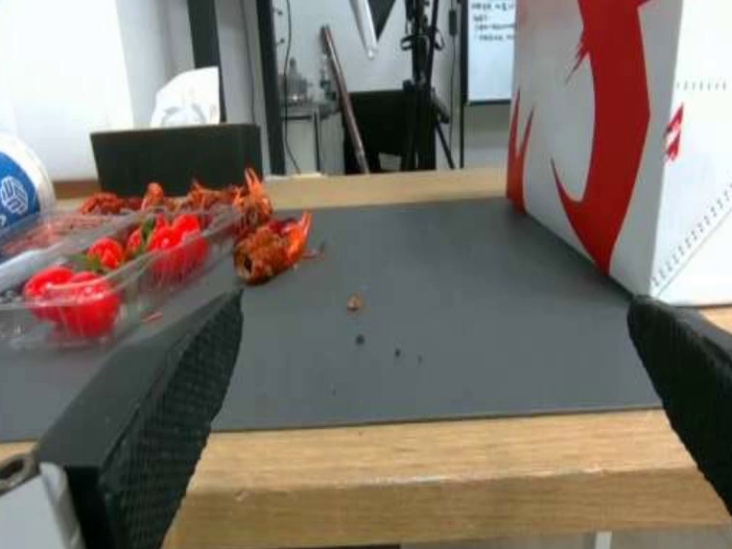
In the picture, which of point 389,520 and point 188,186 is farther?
point 188,186

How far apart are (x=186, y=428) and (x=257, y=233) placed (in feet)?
0.976

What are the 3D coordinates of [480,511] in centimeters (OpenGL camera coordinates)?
(4.2, -6.5, -16.6)

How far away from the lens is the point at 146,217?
412mm

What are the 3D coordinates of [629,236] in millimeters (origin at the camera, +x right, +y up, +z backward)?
(166, 18, -280)

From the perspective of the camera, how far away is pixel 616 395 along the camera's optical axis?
0.635 feet

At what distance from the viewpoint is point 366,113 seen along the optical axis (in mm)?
2748

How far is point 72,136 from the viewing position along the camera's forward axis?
0.794m

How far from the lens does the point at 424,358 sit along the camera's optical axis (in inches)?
9.45

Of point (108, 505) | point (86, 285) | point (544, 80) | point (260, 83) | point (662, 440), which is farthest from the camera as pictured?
point (260, 83)

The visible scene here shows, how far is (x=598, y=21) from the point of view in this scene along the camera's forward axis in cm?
30.4

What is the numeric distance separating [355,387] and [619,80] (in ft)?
0.724

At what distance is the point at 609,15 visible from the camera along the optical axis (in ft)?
0.951

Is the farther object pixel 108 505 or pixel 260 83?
pixel 260 83

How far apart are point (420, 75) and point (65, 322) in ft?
6.584

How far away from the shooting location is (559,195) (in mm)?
380

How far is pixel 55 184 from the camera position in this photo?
31.94 inches

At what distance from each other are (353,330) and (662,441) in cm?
16.4

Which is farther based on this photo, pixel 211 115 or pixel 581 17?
pixel 211 115

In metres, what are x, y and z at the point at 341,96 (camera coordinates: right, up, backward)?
(-0.132, 0.742, -2.622)

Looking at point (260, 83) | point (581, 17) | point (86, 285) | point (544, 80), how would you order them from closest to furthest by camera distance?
point (86, 285) < point (581, 17) < point (544, 80) < point (260, 83)

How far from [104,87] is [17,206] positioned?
1.204 ft

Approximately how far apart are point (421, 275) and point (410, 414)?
0.153 m
